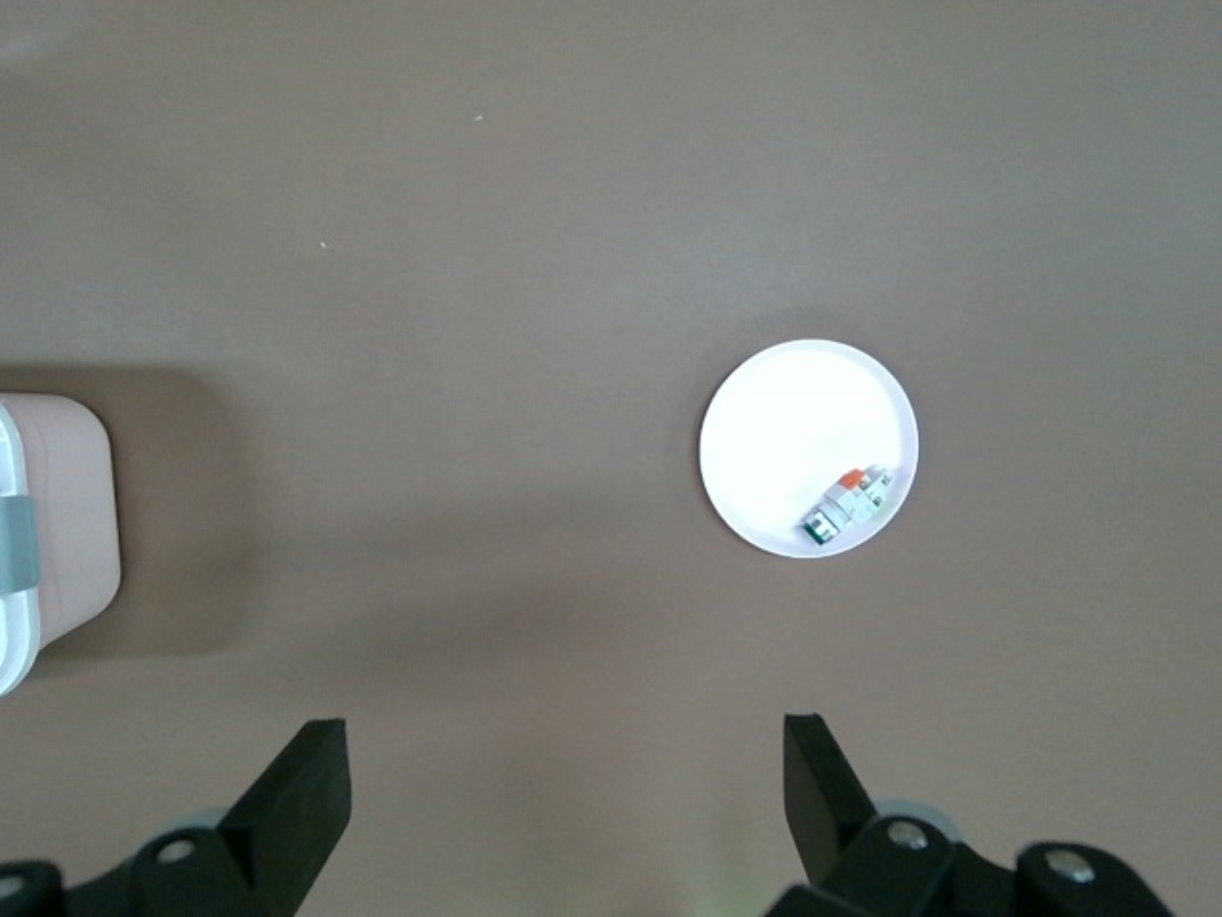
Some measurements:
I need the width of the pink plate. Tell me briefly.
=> The pink plate is roughly 18.8 centimeters across.
